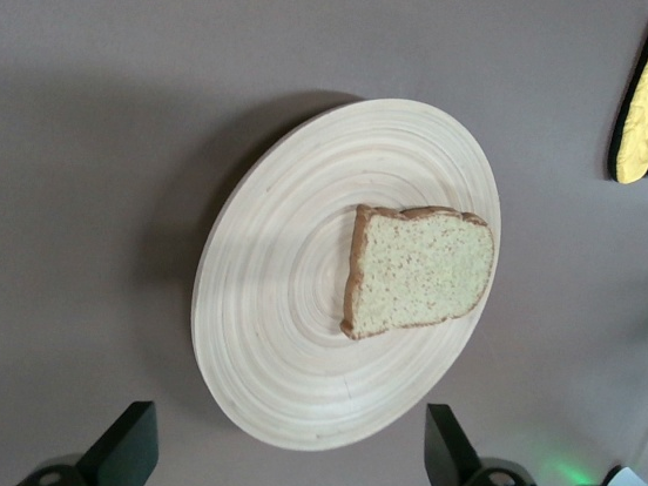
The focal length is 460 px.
Estimate depth: the bread. I need it in centimetres. 40.3 cm
Depth reading at the plate located at [282, 324]? I need it in centimetres. 36.4 cm
